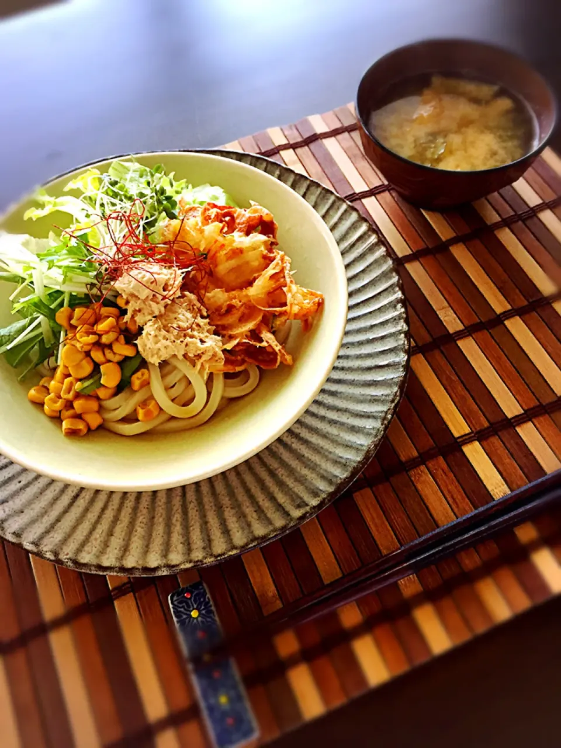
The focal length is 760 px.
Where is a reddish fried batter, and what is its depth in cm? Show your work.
Pixel: (248, 283)
Opposite edges: (221, 205), (276, 367)
Span in the image = sqrt((276 - 221)^2 + (367 - 205)^2) = 171 px
Real span ≈ 8.2 cm
Distance = focal length * real span / span in the image = 760 * 8.2 / 171 = 36.4 cm
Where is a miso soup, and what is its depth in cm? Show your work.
Pixel: (454, 124)
Opposite edges: (371, 118), (536, 130)
Span in the image = sqrt((536 - 371)^2 + (130 - 118)^2) = 165 px
Real span ≈ 10.3 cm
Distance = focal length * real span / span in the image = 760 * 10.3 / 165 = 47.4 cm
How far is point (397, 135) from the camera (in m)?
0.477
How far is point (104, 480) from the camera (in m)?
0.321
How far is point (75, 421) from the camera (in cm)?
34.9
